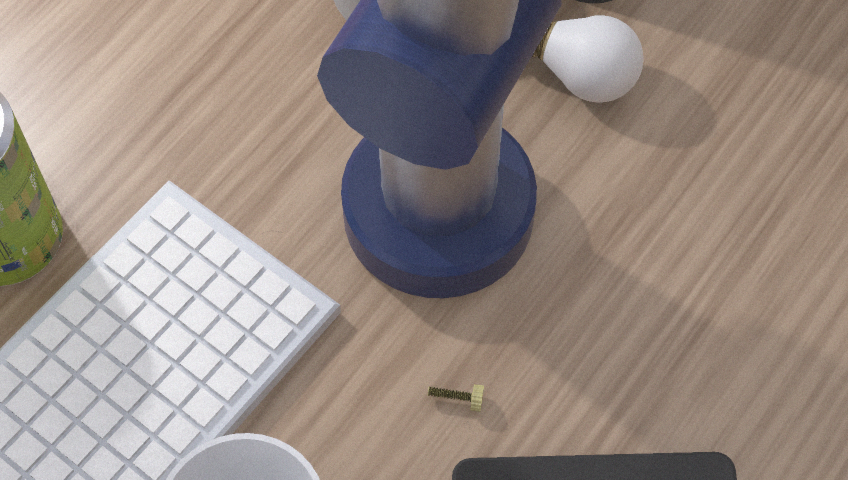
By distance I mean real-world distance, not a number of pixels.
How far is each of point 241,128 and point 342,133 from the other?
61mm

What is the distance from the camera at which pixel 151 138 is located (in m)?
0.88

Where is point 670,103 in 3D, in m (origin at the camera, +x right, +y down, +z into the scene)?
(0.150, -0.083, 0.892)

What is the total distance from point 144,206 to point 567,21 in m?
0.27

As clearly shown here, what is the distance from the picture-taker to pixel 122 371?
0.79 meters

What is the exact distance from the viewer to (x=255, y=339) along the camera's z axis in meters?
0.80

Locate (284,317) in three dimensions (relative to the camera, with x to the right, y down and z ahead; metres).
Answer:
(-0.077, 0.043, 0.810)

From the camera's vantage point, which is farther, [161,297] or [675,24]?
[675,24]

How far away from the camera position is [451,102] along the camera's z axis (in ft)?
2.13

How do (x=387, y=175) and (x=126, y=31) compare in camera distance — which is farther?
(x=126, y=31)

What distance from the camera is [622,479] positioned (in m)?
0.77

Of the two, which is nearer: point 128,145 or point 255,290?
point 255,290

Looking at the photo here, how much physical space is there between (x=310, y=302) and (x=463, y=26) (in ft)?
0.76

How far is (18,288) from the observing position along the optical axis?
2.737 ft

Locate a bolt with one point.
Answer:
(461, 395)

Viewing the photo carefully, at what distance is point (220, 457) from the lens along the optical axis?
72.0cm

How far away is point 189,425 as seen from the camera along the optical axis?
77.7 cm

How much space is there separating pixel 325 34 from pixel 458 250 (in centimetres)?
19.2
